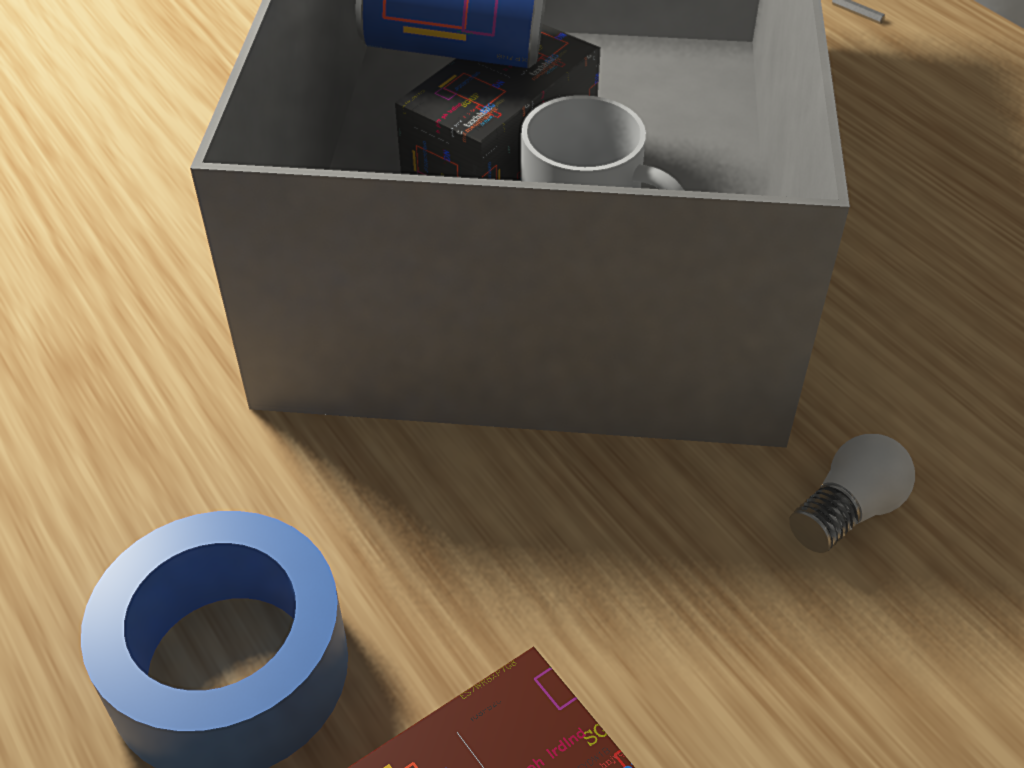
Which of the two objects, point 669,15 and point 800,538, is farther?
point 669,15

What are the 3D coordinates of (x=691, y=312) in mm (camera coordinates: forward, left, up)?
(604, -88, 35)

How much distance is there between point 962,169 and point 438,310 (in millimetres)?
420

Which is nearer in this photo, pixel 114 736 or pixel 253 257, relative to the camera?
pixel 114 736

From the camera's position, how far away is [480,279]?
60.1cm

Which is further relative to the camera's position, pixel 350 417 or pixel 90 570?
pixel 350 417

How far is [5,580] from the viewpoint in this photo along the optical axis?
0.617m

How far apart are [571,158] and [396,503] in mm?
264

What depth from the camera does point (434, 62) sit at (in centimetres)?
91.7

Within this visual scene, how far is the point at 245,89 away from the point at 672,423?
0.934 feet

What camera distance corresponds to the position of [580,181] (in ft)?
2.318

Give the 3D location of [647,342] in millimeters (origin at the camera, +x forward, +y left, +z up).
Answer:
(623, -69, 21)

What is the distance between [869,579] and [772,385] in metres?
0.109

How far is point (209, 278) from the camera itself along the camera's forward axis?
2.508ft

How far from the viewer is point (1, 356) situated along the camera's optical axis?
2.363ft

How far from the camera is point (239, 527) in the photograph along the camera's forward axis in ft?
1.902

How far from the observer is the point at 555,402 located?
66.4 centimetres
